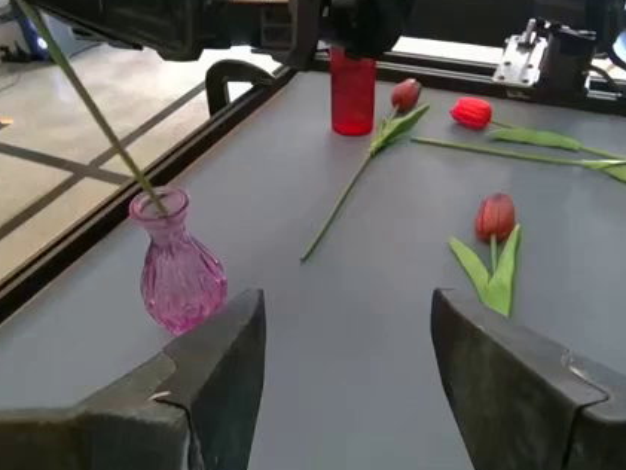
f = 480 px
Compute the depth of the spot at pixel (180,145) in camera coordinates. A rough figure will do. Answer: Its depth is about 55 cm.
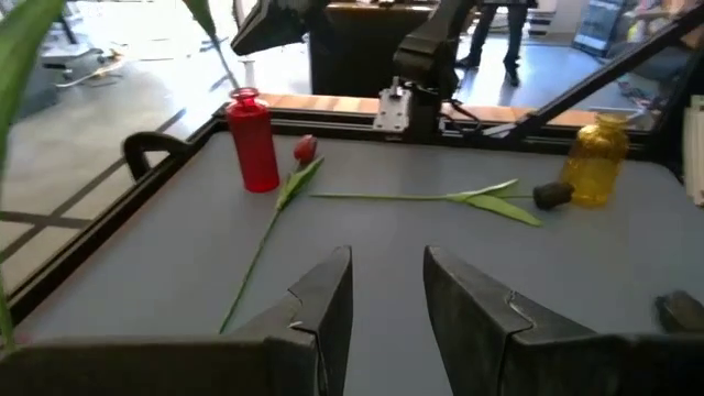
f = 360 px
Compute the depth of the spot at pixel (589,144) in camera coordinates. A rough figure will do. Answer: Its depth is about 43 cm.
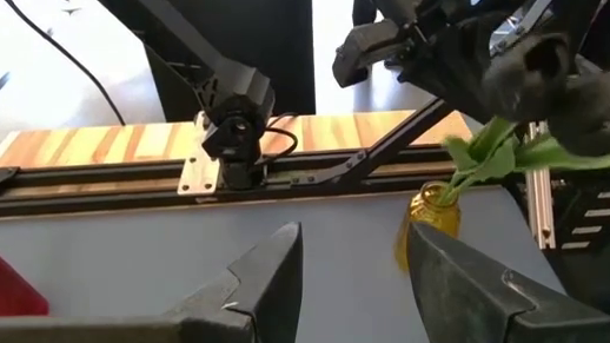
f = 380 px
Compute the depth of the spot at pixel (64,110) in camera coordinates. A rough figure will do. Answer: Its depth is about 225 cm.
